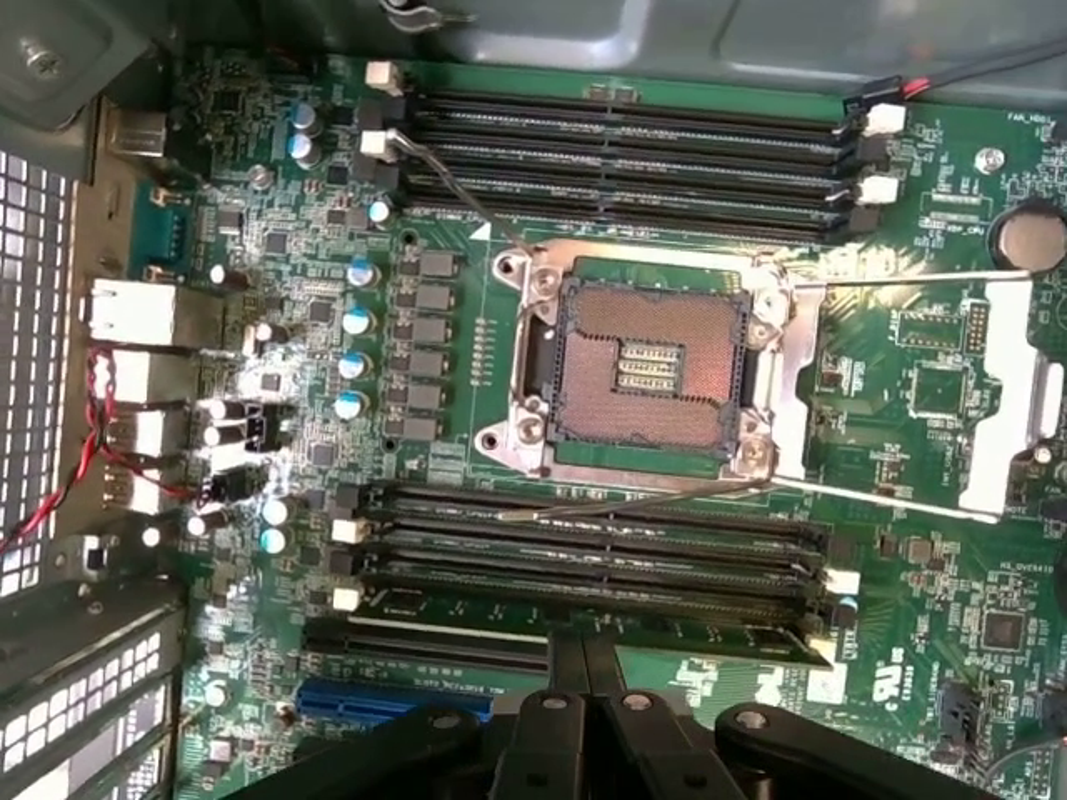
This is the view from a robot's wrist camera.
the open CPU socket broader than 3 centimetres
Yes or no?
Yes.
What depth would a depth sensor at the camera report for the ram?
It's roughly 20.7 centimetres from the lens.
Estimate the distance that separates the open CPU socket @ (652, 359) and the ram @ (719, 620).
Roughly 8.5 centimetres in a straight line.
